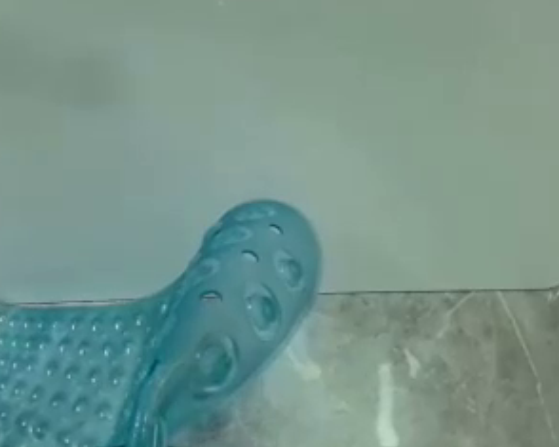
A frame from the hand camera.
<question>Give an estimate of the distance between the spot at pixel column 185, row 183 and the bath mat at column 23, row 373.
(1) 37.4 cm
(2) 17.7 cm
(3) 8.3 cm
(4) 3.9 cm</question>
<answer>1</answer>
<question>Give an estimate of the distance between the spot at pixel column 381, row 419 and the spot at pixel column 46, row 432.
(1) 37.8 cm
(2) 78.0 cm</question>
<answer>1</answer>
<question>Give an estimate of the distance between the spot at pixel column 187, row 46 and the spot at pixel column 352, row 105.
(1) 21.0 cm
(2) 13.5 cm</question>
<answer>2</answer>
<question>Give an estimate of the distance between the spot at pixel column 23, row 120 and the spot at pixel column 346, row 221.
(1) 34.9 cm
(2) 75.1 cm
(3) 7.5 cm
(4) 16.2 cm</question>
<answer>1</answer>
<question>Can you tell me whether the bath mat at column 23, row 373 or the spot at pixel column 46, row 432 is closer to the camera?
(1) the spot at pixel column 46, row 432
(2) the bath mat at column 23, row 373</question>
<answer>1</answer>
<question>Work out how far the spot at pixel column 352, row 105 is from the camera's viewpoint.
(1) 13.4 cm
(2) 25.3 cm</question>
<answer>2</answer>
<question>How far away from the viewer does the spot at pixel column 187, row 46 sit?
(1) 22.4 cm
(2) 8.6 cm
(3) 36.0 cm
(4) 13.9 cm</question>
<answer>1</answer>
